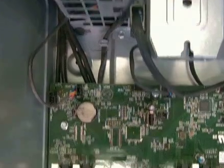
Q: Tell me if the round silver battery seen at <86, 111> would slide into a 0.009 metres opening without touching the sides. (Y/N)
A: N.
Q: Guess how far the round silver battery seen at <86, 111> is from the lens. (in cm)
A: 20.5
